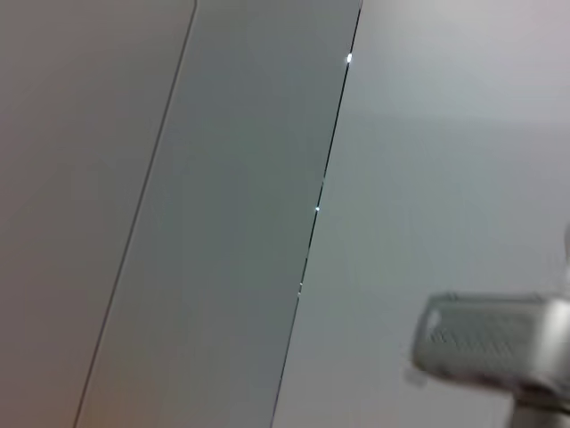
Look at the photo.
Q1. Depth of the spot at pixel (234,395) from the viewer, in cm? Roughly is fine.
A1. 72

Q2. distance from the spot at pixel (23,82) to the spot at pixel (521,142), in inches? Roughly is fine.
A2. 26

